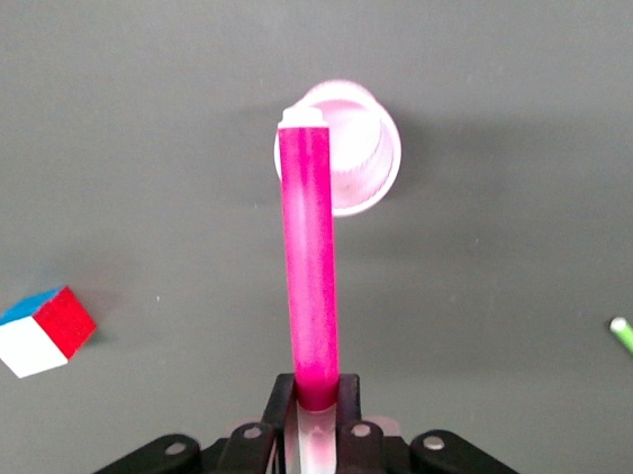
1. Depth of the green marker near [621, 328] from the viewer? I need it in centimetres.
49.0 centimetres
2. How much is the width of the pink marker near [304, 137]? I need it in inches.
0.6 inches
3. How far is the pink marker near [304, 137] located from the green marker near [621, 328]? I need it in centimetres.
50.1 centimetres
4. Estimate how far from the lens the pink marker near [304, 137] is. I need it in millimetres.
127 millimetres
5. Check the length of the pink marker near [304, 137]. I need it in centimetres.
9.9 centimetres
